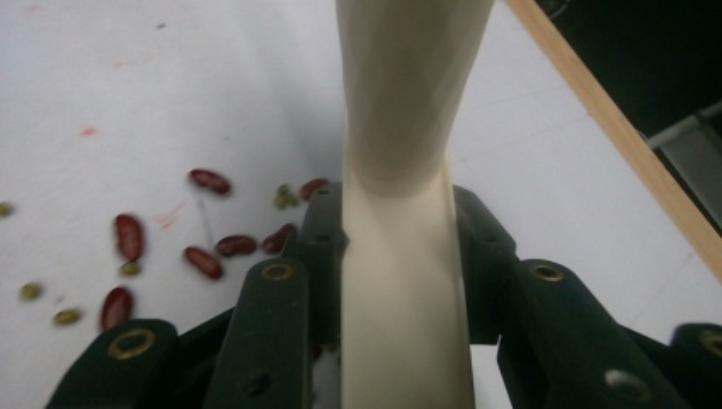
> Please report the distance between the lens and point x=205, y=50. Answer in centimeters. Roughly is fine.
It's about 17 cm away.
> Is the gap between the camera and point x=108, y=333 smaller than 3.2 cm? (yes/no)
no
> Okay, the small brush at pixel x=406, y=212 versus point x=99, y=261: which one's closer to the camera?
That would be the small brush at pixel x=406, y=212.
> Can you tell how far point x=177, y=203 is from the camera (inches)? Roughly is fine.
The camera is 5 in from point x=177, y=203.
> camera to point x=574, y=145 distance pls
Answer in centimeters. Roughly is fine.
Estimated at 26 cm.
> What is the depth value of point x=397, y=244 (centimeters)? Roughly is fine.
9 cm or so.
